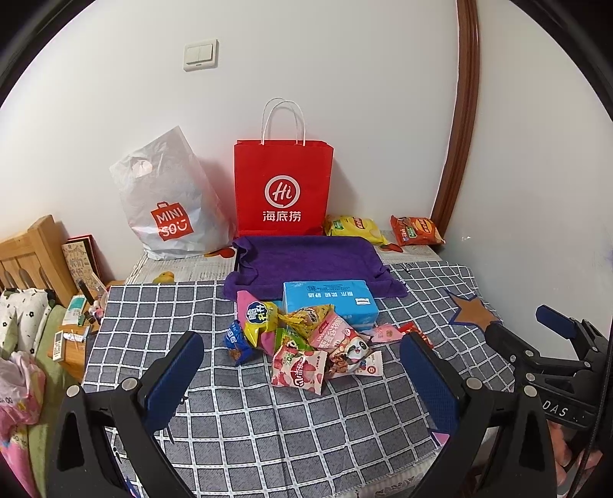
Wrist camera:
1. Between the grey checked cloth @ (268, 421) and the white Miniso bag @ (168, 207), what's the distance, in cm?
47.3 cm
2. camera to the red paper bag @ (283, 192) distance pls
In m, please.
0.547 m
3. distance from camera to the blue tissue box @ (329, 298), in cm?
39.0 cm
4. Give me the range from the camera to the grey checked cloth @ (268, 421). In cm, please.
25.7 cm
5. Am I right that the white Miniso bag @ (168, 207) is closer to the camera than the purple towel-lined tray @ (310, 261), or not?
yep
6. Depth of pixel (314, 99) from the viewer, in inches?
19.8 in
